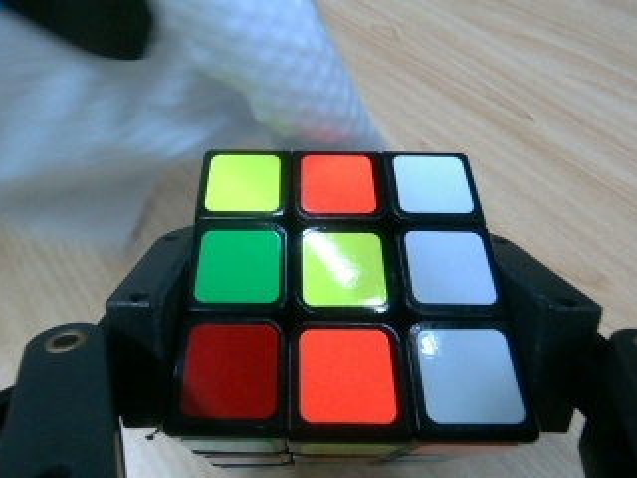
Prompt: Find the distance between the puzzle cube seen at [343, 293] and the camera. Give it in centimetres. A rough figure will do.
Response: About 7 cm.

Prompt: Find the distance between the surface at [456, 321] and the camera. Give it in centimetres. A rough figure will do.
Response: About 7 cm.

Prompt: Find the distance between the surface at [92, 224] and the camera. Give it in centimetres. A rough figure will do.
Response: About 18 cm.

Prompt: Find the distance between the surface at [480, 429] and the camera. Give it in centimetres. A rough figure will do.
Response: About 6 cm.

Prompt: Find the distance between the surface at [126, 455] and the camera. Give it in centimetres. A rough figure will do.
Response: About 14 cm.

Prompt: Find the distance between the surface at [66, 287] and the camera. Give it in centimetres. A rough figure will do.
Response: About 17 cm.

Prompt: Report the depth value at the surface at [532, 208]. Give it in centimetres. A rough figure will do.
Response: 20 cm from the camera.

